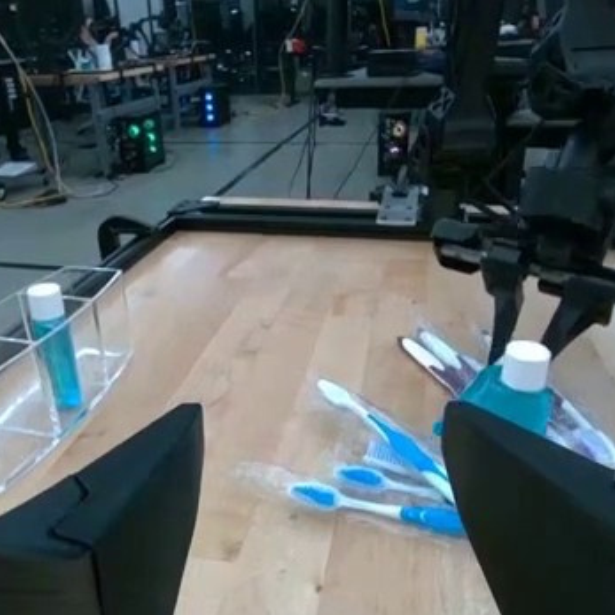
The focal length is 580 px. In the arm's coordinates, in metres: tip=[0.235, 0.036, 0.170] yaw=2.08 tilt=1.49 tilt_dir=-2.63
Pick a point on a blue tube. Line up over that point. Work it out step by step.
Blue tube: pixel (59, 353)
Going straight down, the gripper lands: below the image
Gap right in the image ~ -0.166 m
Gap up in the image ~ 0.271 m
Image right, in the arm's axes = (cos(yaw), sin(yaw)) = (cos(2.08), sin(2.08)) = (-0.487, 0.873)
Image up, in the arm's axes = (-sin(yaw), cos(yaw)) = (-0.873, -0.487)
Move = gap right * image right + gap up * image up = -0.166 * (-0.487, 0.873) + 0.271 * (-0.873, -0.487) = (-0.156, -0.277) m
New position = tip + move = (0.235, 0.036) + (-0.156, -0.277) = (0.079, -0.241) m
Length of the move = sqrt((-0.156)**2 + (-0.277)**2) = 0.318 m
Lined up before moving (within 0.02 m)? 0.318 >= 0.02, so no
